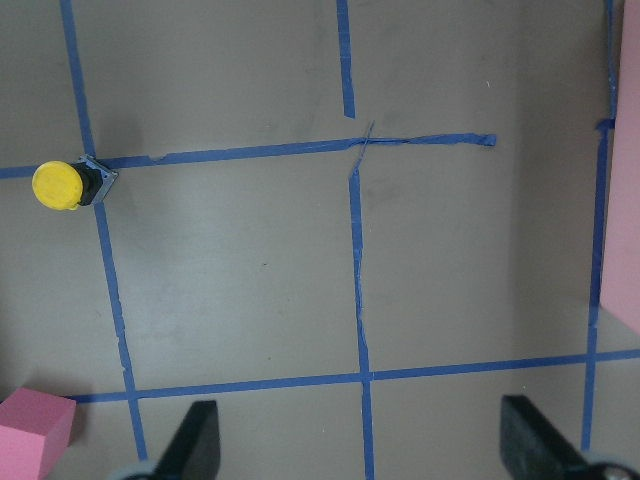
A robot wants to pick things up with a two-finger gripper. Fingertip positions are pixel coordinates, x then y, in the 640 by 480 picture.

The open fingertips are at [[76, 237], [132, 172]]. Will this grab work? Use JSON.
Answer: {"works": false, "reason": "slips"}

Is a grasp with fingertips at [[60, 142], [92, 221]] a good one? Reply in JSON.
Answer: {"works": true}

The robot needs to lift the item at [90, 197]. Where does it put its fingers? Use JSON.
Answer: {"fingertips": [[65, 147], [84, 217]]}

